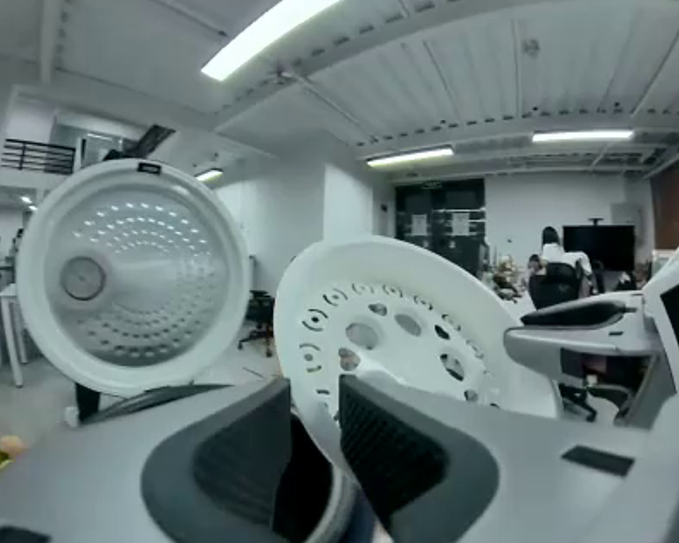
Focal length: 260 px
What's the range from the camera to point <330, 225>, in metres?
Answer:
The depth is 3.616 metres.
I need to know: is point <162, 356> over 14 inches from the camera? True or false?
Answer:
False.
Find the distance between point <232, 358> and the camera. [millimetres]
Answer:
2455 millimetres from the camera.
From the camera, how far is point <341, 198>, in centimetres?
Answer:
375.8 centimetres from the camera.
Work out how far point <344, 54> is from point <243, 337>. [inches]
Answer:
Roughly 121.6 inches.
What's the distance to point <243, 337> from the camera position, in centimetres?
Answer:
It's roughly 296.2 centimetres from the lens.
